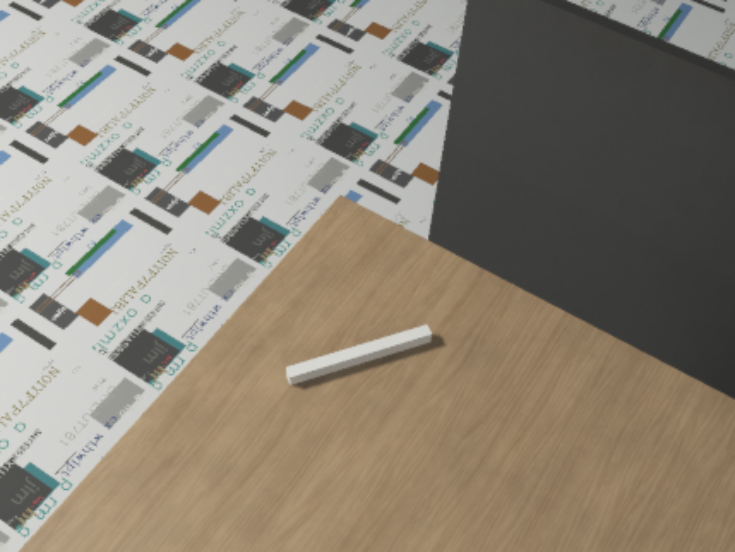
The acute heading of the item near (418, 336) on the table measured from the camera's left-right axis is 22°.
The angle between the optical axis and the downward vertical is 37°.
